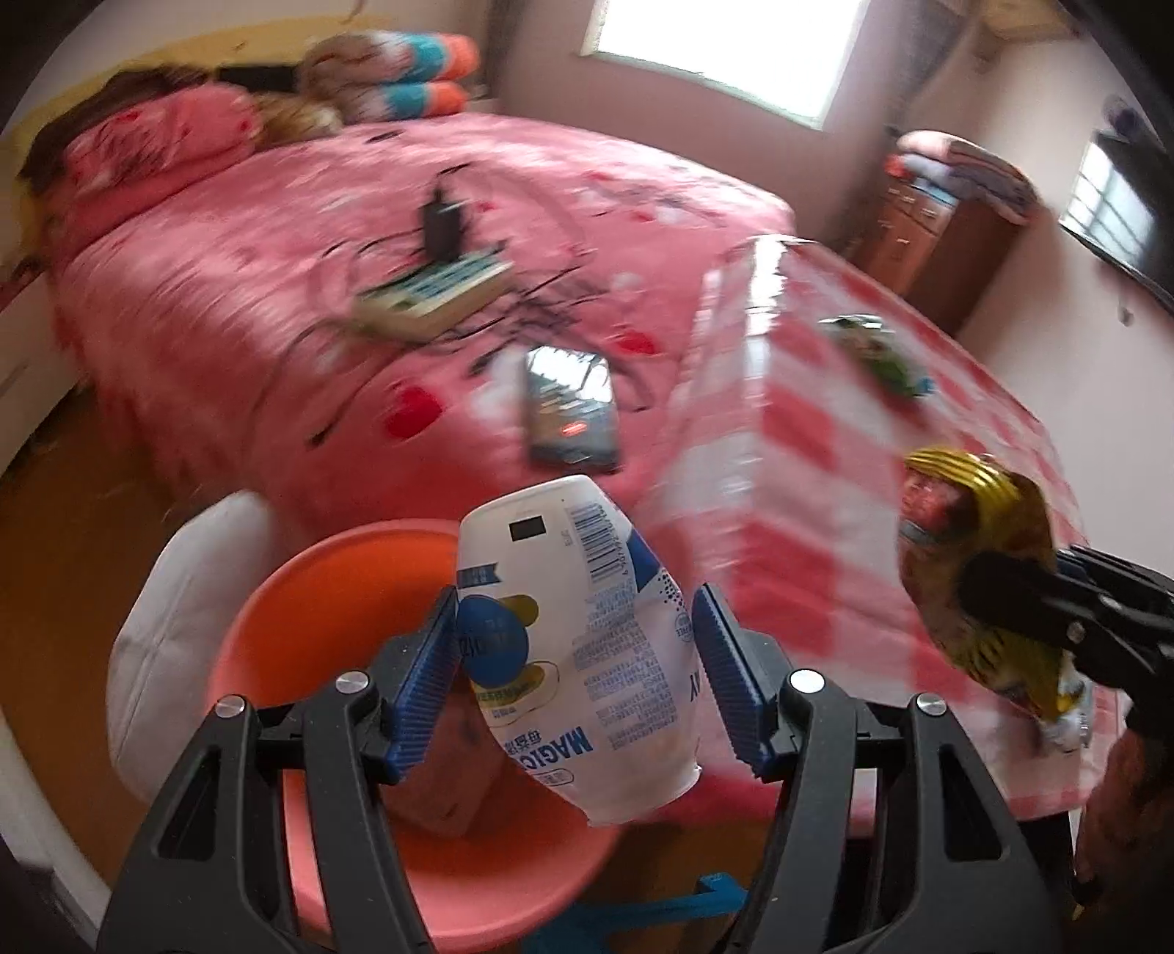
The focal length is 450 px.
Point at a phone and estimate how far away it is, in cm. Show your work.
Pixel: (571, 411)
Opposite edges: (521, 409), (616, 409)
Size in the image = 616 - 521 = 95 px
Real size ≈ 7.6 cm
Depth = focal length × real size / size in the image = 450 × 7.6 / 95 = 36.0 cm
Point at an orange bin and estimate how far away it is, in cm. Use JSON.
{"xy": [323, 632], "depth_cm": 22.1}
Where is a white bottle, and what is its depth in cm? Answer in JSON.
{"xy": [580, 646], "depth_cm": 9.7}
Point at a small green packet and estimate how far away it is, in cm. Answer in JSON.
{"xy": [877, 354], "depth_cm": 30.9}
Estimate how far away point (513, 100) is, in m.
2.072
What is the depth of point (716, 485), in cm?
21.3
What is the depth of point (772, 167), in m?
1.935
